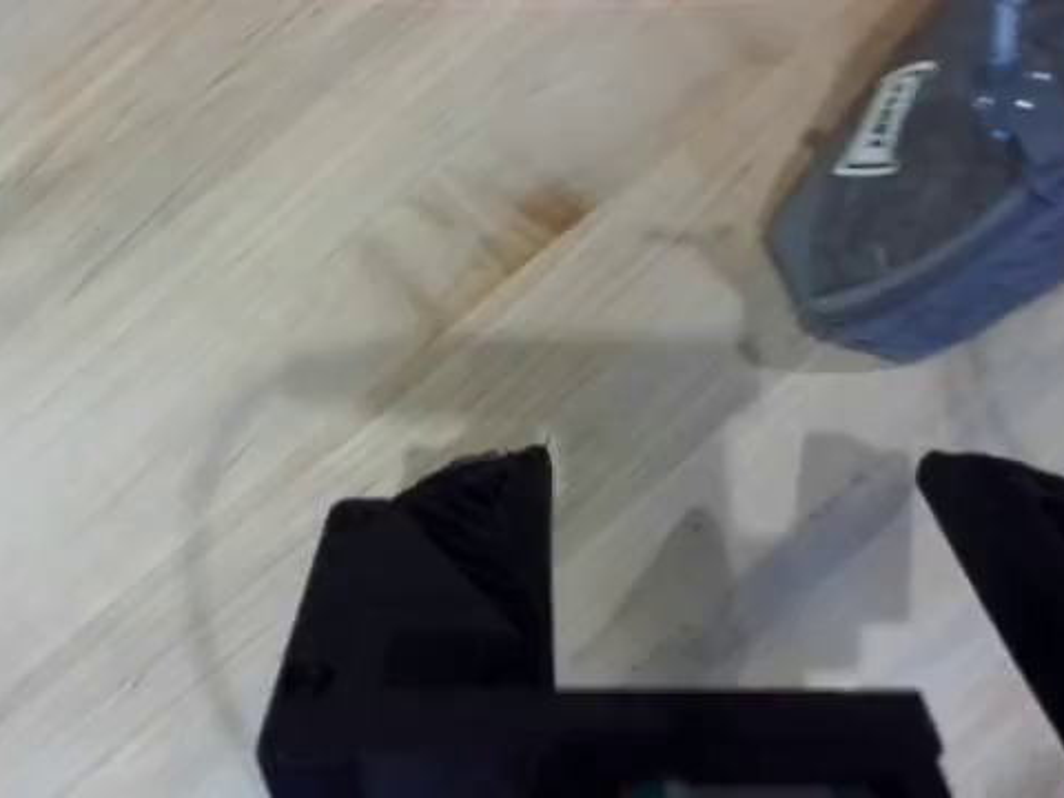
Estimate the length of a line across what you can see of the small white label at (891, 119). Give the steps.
Real size ~ 4.1 cm
Edge pixels: (861, 176), (922, 62)
Size in the image = sqrt((922 - 861)**2 + (176 - 62)**2) = 129 px
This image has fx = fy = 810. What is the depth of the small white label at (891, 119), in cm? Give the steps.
Depth = focal length * real size / size in the image = 810 * 4.1 / 129 = 25.7 cm
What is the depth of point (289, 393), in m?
0.28
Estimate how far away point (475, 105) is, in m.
0.29
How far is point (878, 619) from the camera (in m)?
0.30
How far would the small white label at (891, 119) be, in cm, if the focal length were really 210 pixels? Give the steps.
Depth = focal length * real size / size in the image = 210 * 4.1 / 129 = 6.7 cm
